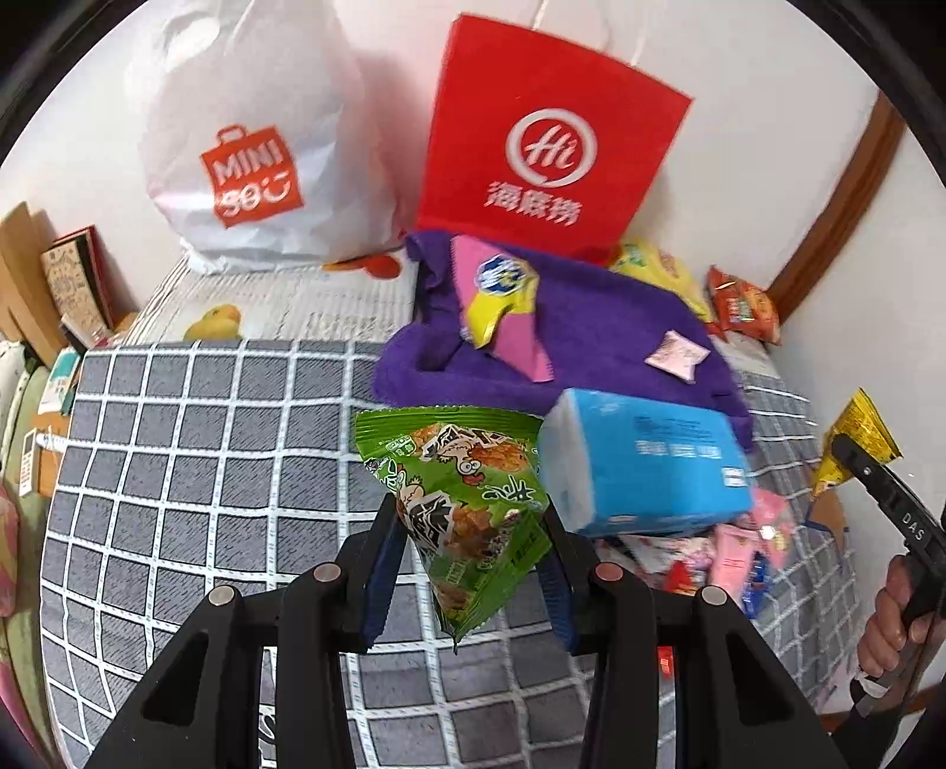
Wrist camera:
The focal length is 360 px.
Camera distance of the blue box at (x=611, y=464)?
~189mm
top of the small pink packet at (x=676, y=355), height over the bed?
~25mm
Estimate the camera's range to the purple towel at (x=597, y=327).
~355mm
